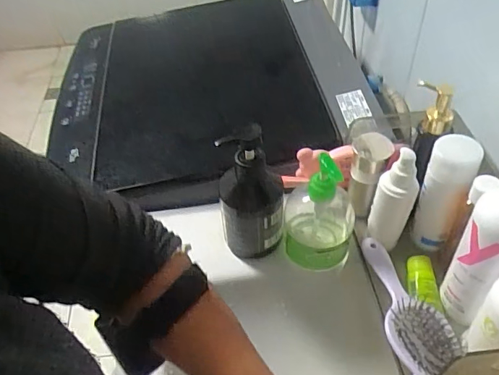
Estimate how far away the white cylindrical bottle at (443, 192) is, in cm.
53.6
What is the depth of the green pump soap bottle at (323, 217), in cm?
55.5
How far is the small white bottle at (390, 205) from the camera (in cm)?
53.2
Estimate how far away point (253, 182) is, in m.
0.521
